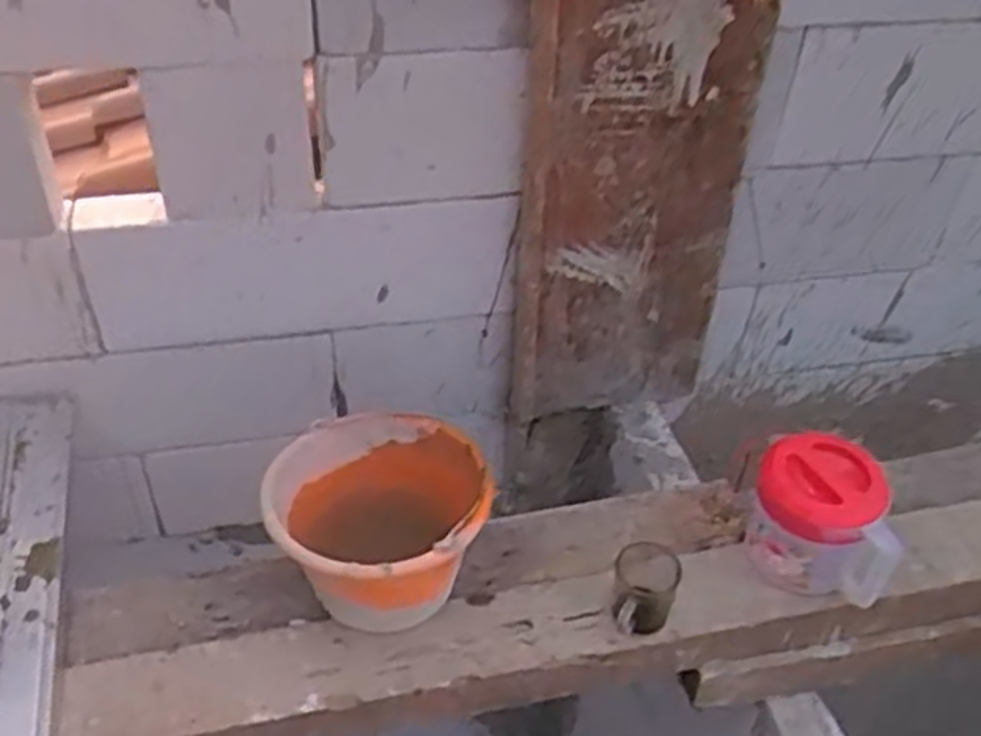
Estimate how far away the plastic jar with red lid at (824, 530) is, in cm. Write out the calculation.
Endpoints: (824, 432), (824, 595)
True size ≈ 18.8 cm
Apparent size = 595 − 432 = 163 px
Focal length ≈ 970 px
Distance = focal length × true size ÷ apparent size = 970 × 18.8 ÷ 163 = 111.9 cm
